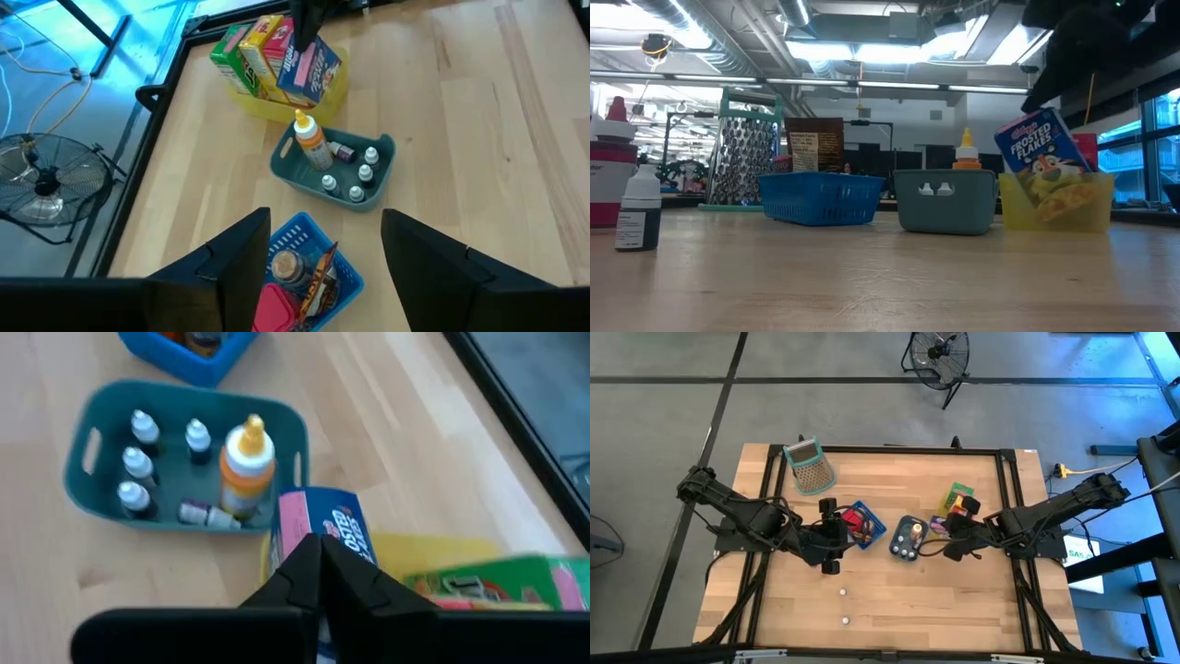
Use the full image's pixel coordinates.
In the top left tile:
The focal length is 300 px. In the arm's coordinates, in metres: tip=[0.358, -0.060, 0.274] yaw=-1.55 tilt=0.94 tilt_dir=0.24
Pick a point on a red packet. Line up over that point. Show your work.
Red packet: pixel (275, 309)
Spot straight below the gripper: (377, 310)
Offset right in the picture ≈ -0.092 m
Offset up in the picture ≈ -0.004 m
Picture right, in the arm's axes = (cos(yaw), sin(yaw)) = (cos(-1.55), sin(-1.55)) = (0.021, -1.000)
Picture up, in the arm's axes = (-sin(yaw), cos(yaw)) = (1.000, 0.021)
Move = offset right · picture right + offset up · picture up = -0.092 · (0.021, -1.000) + (-0.004) · (1.000, 0.021) = (-0.006, 0.092) m
Goal = tip + move = (0.358, -0.060) + (-0.006, 0.092) = (0.352, 0.032) m
Distance to move = √((-0.006)² + 0.092²) = 0.092 m
Lined up before moving (within 0.02 m)? 0.092 ≥ 0.02, so no
